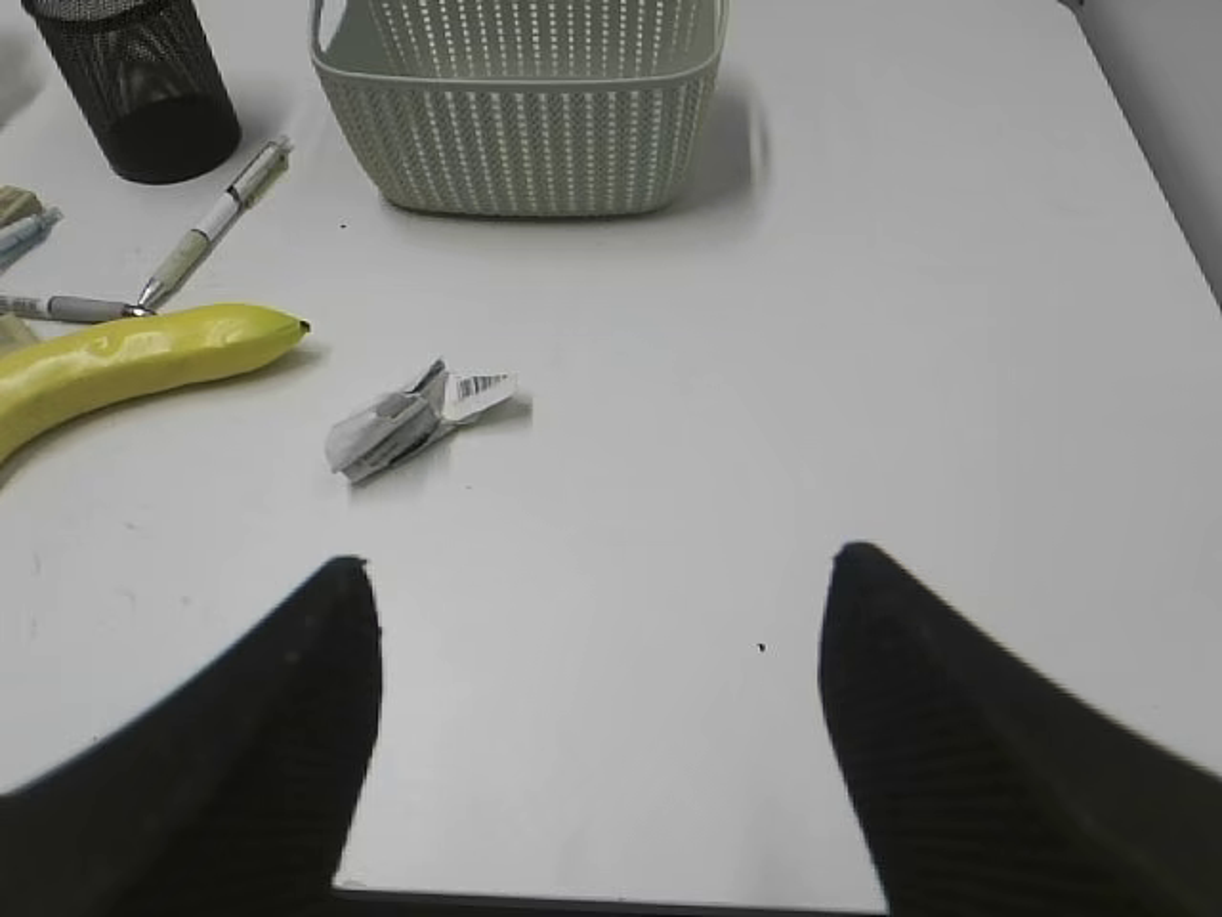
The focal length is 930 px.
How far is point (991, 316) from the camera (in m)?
0.459
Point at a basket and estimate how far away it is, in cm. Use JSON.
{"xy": [516, 113], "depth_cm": 45.2}
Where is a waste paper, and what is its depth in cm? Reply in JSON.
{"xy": [400, 426], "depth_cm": 39.8}
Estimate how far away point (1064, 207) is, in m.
0.507
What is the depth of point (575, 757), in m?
0.332
